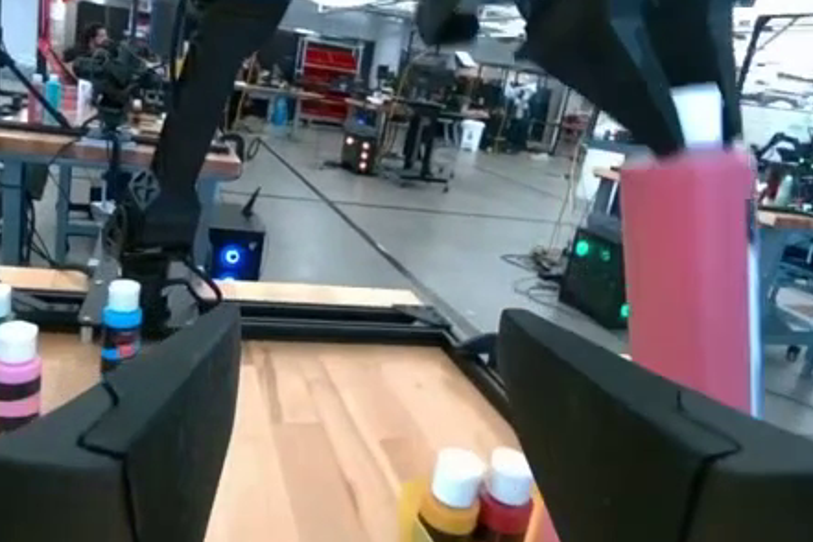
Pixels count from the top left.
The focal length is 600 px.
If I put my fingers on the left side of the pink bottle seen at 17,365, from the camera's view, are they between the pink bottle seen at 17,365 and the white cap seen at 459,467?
no
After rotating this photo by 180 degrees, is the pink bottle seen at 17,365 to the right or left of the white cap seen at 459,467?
right
